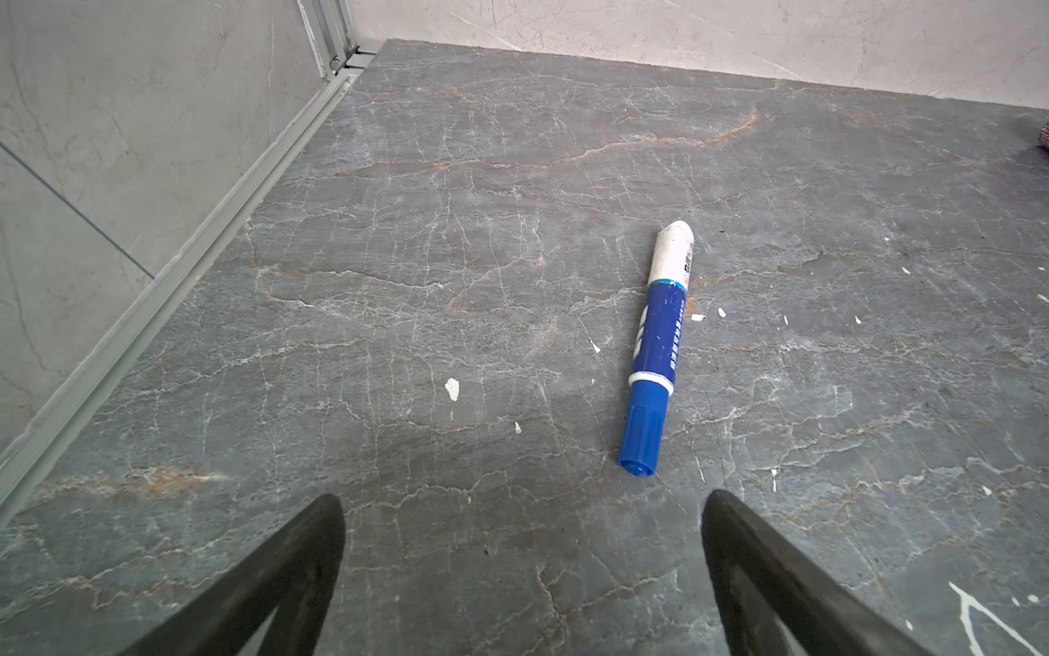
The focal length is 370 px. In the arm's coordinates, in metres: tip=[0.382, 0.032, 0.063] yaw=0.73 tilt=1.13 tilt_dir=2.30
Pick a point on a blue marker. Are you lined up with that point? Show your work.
Blue marker: at (657, 345)
Where the gripper would land if lowered vertically: (519, 551)
Offset right in the picture ≈ 0.061 m
Offset up in the picture ≈ 0.071 m
Picture right, in the arm's axes = (cos(yaw), sin(yaw)) = (cos(0.73), sin(0.73)) = (0.745, 0.667)
Picture up, in the arm's axes = (-sin(yaw), cos(yaw)) = (-0.667, 0.745)
Move = offset right × picture right + offset up × picture up = 0.061 × (0.745, 0.667) + 0.071 × (-0.667, 0.745) = (-0.002, 0.094) m
Target = tip + move = (0.382, 0.032) + (-0.002, 0.094) = (0.380, 0.126) m
Distance to move = √((-0.002)² + 0.094²) = 0.094 m
Lined up (within 0.02 m)? 0.094 ≥ 0.02, so no
